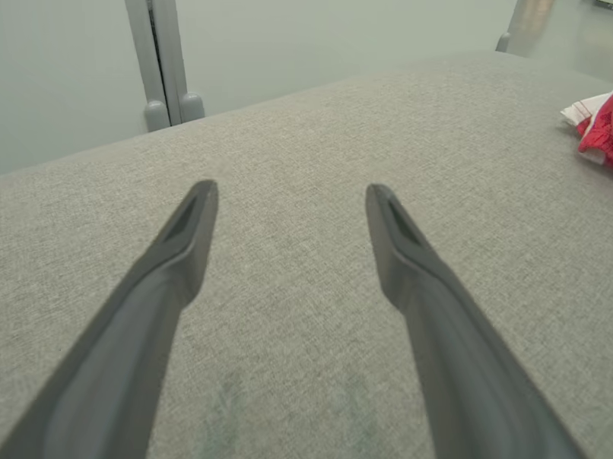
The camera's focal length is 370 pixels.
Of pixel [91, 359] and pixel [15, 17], pixel [91, 359] is higher.
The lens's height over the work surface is 153 mm.
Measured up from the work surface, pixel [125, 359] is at 93 mm.
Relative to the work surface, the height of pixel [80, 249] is 0 mm.
